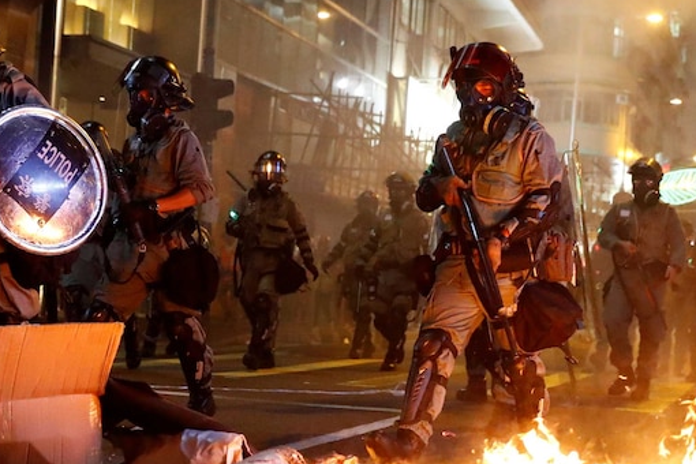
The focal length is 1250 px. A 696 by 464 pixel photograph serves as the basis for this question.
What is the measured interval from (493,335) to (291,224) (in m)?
6.12

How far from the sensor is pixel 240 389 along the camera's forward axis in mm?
9218

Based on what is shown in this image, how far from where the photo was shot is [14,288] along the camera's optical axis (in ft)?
18.0

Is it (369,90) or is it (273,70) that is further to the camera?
(369,90)

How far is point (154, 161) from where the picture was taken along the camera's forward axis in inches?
265

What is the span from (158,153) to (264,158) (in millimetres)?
5470

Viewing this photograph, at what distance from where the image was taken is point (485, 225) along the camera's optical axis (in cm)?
584

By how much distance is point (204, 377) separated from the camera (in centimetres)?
665

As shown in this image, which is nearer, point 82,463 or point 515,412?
point 82,463

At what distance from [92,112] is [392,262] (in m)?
8.79

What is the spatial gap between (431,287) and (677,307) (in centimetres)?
940

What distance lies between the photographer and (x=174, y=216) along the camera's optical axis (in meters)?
6.67

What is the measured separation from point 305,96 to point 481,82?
19562 millimetres

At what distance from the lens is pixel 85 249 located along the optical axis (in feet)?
32.4

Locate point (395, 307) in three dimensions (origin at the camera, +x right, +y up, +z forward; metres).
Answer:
(0.50, -0.81, 13.26)

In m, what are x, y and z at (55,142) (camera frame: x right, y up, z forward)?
(-1.25, 0.38, 5.38)

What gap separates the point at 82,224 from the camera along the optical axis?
5.45m

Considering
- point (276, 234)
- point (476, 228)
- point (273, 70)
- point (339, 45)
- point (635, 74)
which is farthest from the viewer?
point (635, 74)

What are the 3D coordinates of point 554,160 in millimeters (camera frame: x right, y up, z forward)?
(992, 344, 5966)

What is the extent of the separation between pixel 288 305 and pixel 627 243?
10286 mm

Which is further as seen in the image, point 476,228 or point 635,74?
point 635,74

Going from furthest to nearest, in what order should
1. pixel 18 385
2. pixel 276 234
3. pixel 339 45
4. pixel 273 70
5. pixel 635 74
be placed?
pixel 635 74
pixel 339 45
pixel 273 70
pixel 276 234
pixel 18 385

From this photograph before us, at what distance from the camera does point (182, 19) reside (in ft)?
70.6
